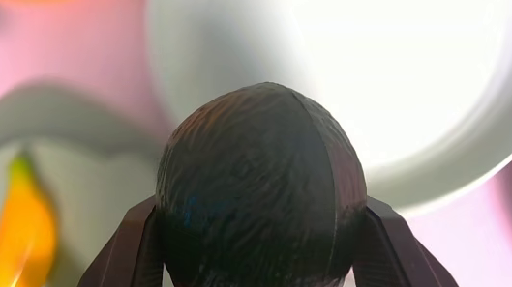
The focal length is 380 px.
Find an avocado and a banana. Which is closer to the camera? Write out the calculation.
Avocado: at (261, 190), depth ≈ 9.5 cm
Banana: at (12, 273), depth ≈ 22.2 cm
Depths: 9.5 < 22.2
Closer to the camera: avocado
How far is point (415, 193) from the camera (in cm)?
17.4
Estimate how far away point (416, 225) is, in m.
0.193
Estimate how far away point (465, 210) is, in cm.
18.7
